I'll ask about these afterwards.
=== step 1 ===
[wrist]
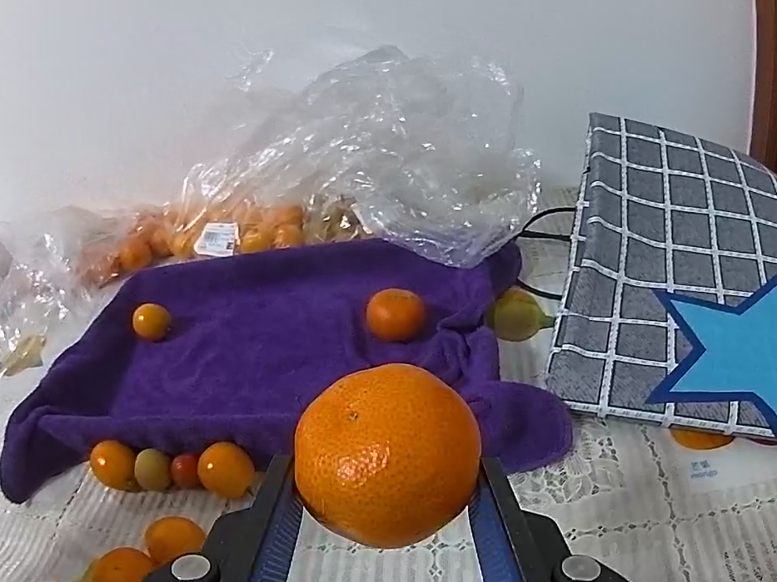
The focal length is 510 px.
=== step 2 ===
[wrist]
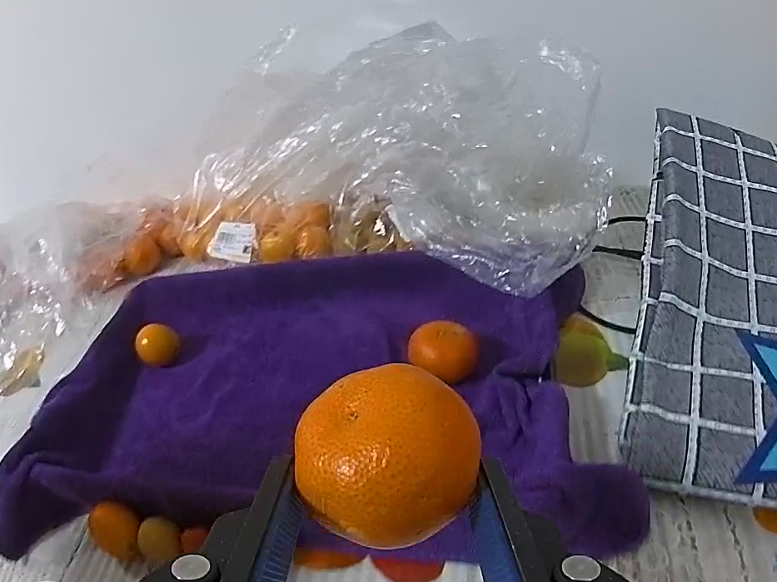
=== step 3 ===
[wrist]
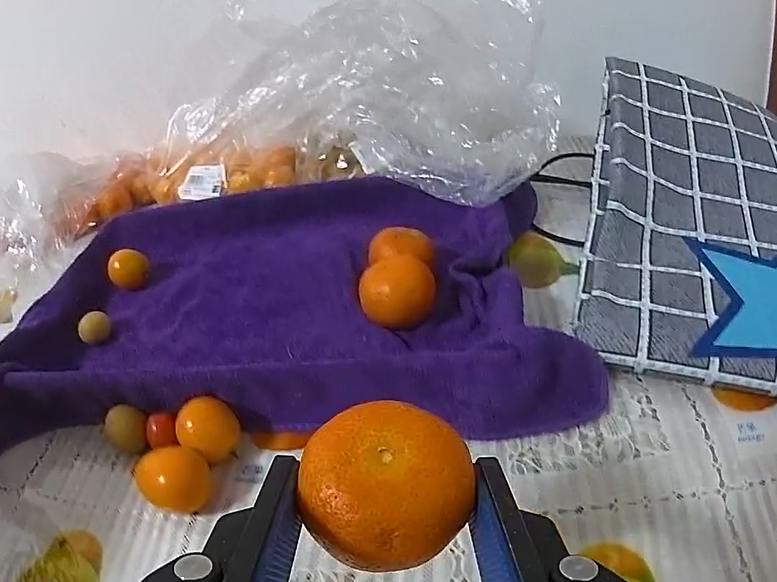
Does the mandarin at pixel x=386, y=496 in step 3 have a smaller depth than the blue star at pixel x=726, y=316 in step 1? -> Yes.
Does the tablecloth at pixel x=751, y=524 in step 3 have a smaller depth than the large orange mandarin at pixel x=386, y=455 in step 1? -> No.
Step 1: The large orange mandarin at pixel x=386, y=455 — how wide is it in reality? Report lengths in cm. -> 3.9 cm.
